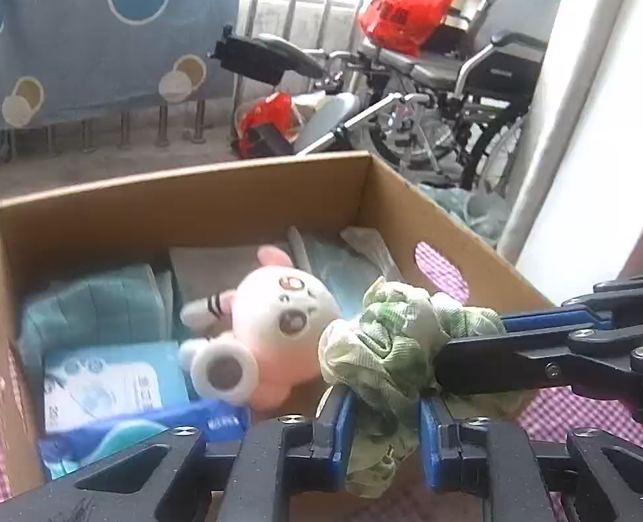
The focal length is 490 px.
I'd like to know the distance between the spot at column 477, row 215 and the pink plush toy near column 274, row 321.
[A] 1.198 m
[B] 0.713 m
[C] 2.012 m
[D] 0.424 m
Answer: [A]
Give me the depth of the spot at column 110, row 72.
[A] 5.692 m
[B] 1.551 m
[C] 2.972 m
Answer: [B]
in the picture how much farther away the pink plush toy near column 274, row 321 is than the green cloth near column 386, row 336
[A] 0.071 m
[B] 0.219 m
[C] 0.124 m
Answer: [B]
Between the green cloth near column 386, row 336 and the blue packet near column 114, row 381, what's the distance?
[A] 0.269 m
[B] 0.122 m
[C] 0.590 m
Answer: [A]
